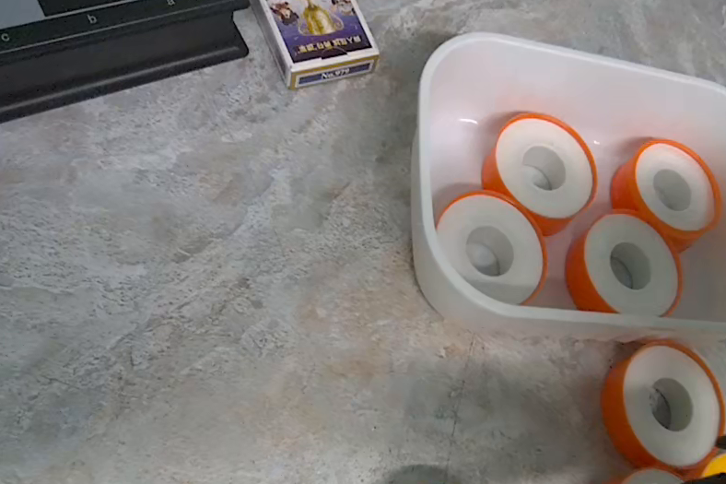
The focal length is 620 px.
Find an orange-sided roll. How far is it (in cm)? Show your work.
Pixel: (538, 168)
Opposite edges: (498, 133), (586, 205)
Span in pixels = √((586 - 498)² + (205 - 133)²) = 114 px
Actual span ≈ 7.0 cm
Distance from the camera = focal length × actual span / span in pixels = 620 × 7.0 / 114 = 38.1 cm
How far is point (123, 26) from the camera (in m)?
0.320
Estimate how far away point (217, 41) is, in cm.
36.7
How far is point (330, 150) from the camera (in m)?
0.379
